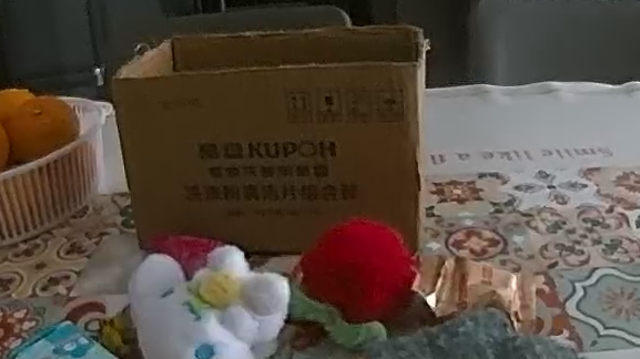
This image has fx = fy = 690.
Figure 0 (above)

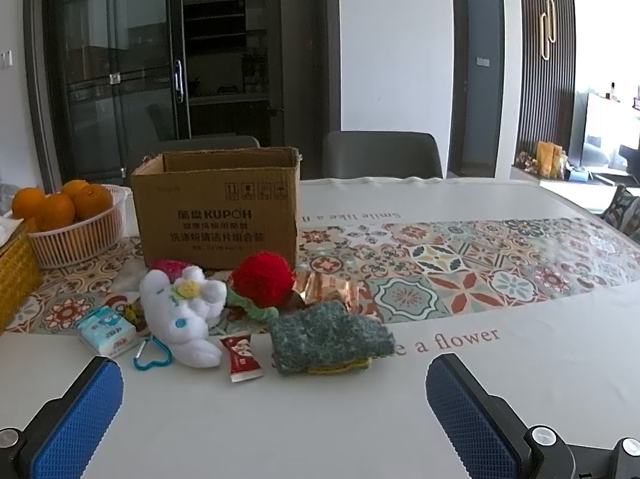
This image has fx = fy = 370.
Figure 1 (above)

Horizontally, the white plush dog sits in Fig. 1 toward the left.
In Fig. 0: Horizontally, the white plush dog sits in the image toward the left.
